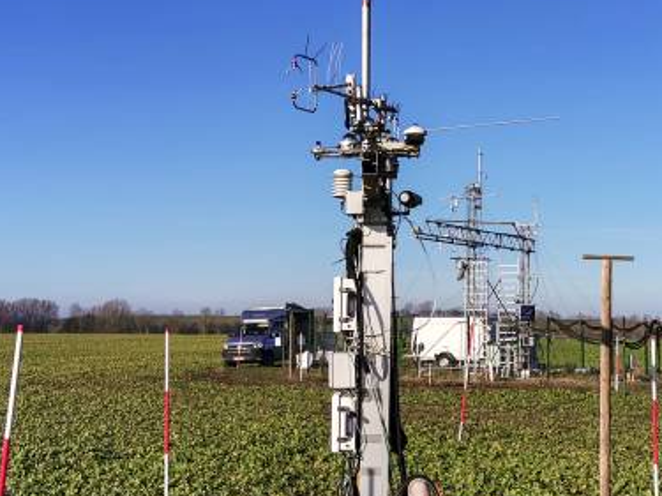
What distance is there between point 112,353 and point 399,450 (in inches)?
2174

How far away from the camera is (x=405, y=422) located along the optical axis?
72.2 ft

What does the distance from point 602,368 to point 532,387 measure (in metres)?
23.6

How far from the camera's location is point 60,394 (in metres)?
31.7

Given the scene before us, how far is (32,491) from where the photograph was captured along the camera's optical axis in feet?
47.5

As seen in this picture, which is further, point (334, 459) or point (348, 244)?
point (334, 459)

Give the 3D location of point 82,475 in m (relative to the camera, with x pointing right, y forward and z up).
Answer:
(-4.18, 15.82, -3.84)

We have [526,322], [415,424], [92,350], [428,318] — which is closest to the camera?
[415,424]

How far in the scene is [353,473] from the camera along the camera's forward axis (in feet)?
30.6

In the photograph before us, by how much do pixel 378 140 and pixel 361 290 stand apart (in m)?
1.48

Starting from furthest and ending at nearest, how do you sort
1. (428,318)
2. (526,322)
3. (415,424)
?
1. (428,318)
2. (526,322)
3. (415,424)

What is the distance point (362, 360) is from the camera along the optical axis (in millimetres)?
8883

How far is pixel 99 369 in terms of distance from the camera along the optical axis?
44.7 meters

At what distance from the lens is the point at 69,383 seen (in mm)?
36237

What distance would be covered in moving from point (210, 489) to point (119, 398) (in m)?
16.6

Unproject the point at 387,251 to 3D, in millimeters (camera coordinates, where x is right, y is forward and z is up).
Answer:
(553, 8928, -36)

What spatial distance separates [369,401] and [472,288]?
27782mm

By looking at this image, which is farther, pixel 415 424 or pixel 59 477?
pixel 415 424

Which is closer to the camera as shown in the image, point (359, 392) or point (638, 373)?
point (359, 392)

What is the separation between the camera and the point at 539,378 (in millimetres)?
35913

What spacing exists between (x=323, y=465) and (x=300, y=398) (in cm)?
1298

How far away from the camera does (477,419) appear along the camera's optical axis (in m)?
23.7

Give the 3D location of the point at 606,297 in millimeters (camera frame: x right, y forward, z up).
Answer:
(3147, 10344, -566)
